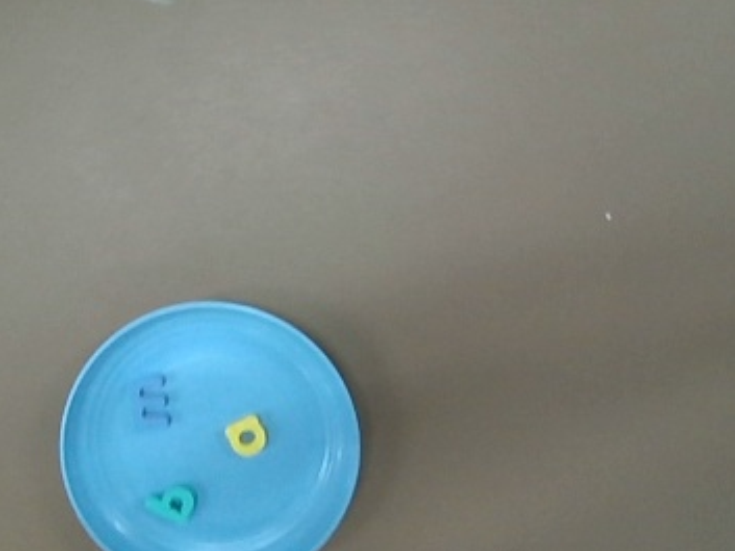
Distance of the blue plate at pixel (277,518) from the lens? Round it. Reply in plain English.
Its depth is about 55 cm.
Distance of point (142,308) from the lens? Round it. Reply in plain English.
Its depth is about 54 cm.
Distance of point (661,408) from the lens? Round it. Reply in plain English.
Its depth is about 58 cm.
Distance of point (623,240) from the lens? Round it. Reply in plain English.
Its depth is about 57 cm.
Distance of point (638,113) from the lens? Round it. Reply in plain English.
Its depth is about 56 cm.
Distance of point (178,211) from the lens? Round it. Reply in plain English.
Its depth is about 54 cm.
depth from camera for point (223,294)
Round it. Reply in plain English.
The camera is 54 cm from point (223,294).
